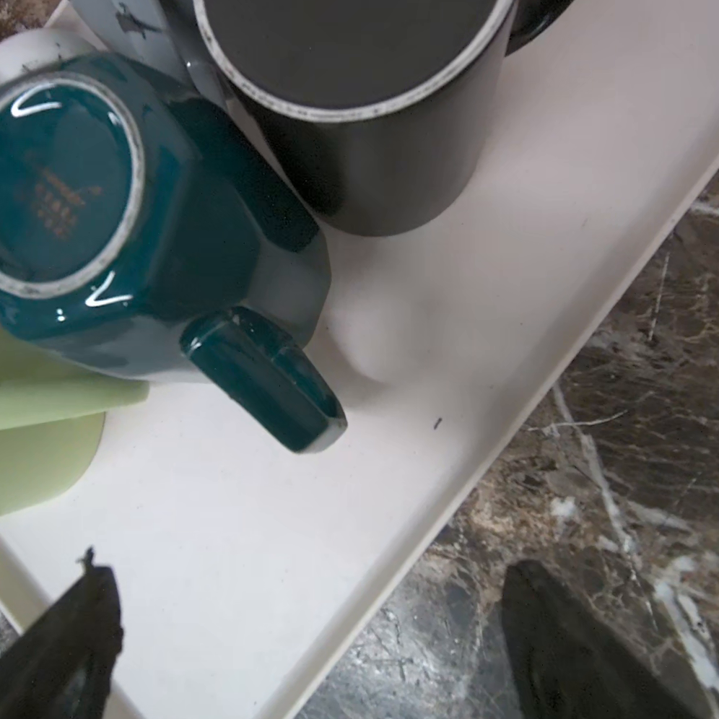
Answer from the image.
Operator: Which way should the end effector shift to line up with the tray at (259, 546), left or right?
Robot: Left.
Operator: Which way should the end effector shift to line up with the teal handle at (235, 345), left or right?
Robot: Left.
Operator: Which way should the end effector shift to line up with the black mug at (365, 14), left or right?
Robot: Right.
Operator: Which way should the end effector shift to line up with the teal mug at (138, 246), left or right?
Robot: Left.
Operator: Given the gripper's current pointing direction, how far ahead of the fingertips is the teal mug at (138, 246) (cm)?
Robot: 3.4 cm.
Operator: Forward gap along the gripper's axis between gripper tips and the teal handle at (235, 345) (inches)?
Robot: 1.9 in.
